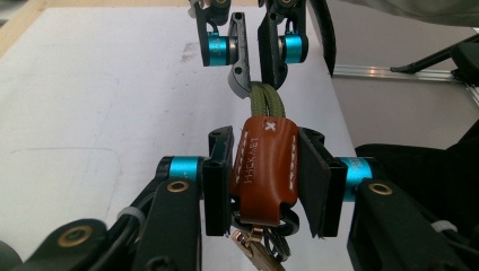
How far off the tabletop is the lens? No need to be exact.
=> 9 inches
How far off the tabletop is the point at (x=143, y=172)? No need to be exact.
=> 0 inches
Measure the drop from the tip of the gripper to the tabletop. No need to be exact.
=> 6 inches
